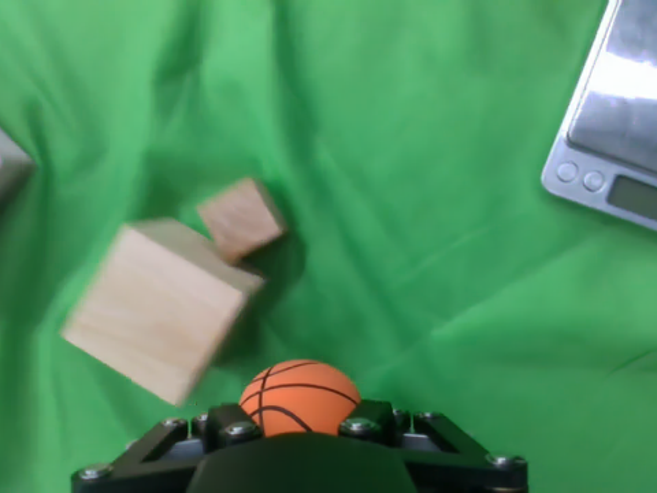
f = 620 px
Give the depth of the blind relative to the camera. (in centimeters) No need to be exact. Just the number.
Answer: no blind in this image
Give an estimate of the distance between the spot at pixel (221, 274) and the small brown block near (238, 218). (in centimeters) No need to be exact. Just the number.
Answer: 3
